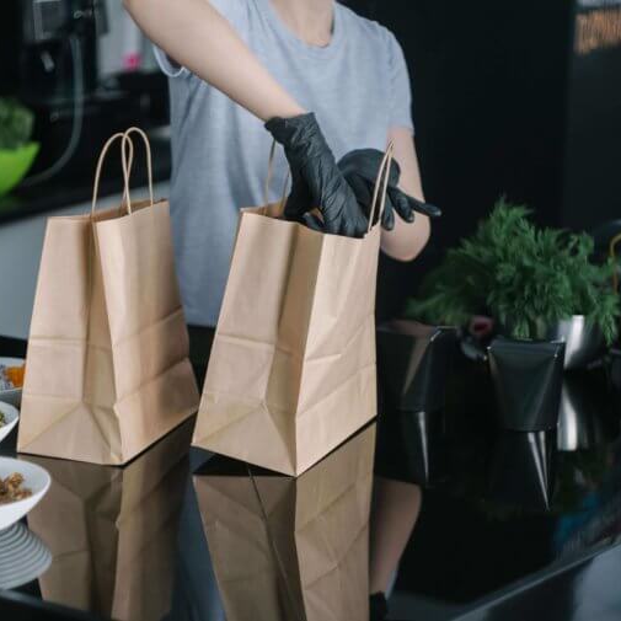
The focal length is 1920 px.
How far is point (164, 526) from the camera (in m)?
1.963
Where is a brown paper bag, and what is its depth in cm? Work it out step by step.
Position in the image: (106, 332)
Edges: (94, 462), (128, 130)
Size in the image = sqrt((128 - 94)**2 + (462 - 130)**2) = 334 px
Actual size ~ 36.7 cm
Distance = focal length * actual size / size in the image = 1920 * 36.7 / 334 = 211.0 cm
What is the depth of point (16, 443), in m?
2.160
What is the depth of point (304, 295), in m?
2.043
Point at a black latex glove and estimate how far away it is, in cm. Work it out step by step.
Position in the image: (316, 178)
Edges: (285, 118), (348, 236)
Size in the image = sqrt((348 - 285)**2 + (236 - 118)**2) = 134 px
Actual size ~ 15.1 cm
Distance = focal length * actual size / size in the image = 1920 * 15.1 / 134 = 216.4 cm
